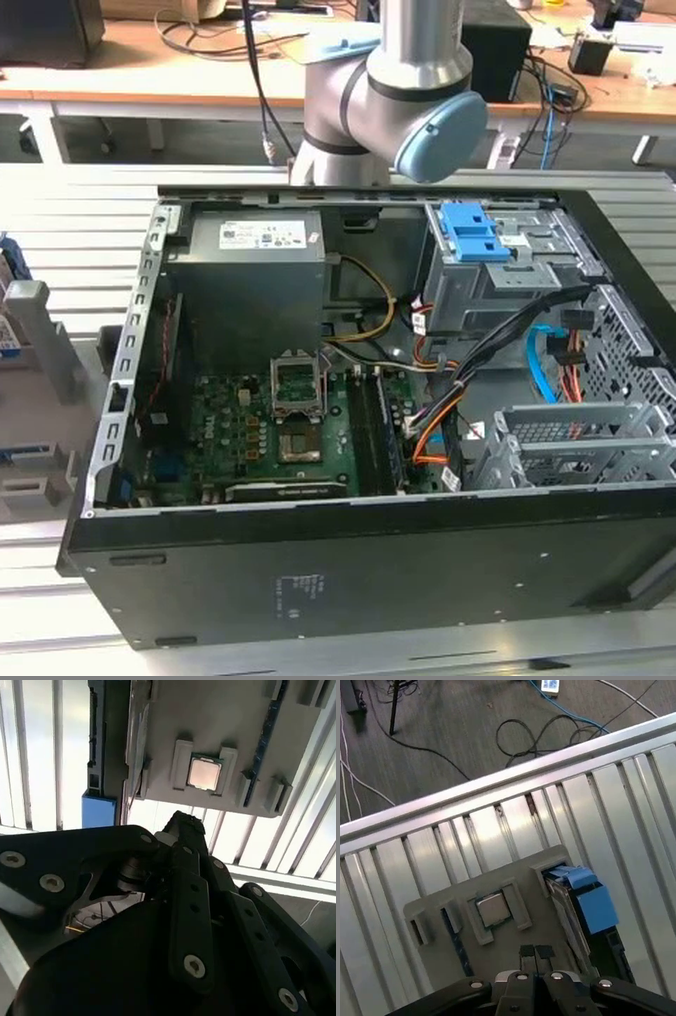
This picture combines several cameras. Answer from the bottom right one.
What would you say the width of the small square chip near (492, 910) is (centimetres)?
3.2 cm
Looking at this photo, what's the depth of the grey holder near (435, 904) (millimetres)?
325 mm
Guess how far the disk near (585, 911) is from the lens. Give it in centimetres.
17.7 cm
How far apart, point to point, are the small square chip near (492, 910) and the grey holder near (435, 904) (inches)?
2.7 in
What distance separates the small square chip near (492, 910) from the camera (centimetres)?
31.7 cm
